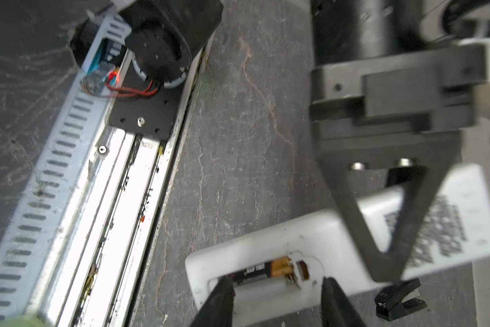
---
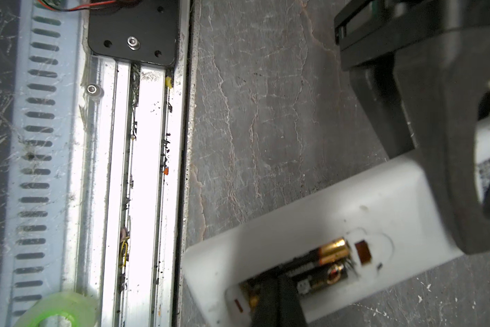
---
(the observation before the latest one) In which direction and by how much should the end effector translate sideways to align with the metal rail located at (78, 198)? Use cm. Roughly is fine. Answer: left by 22
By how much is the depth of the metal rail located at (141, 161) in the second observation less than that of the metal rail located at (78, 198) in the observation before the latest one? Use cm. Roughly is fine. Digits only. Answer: 4
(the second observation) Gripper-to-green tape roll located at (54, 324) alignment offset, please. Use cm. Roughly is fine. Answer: left by 19, down by 12
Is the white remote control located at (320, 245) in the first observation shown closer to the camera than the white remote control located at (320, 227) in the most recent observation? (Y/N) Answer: N
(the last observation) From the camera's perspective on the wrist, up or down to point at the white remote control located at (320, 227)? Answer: up
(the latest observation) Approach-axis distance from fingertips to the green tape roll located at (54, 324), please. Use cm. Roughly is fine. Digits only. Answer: 5
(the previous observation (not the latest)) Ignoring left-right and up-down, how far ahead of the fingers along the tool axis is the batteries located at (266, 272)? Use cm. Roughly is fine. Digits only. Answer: 3
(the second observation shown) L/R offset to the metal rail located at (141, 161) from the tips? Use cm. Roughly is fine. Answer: left by 13
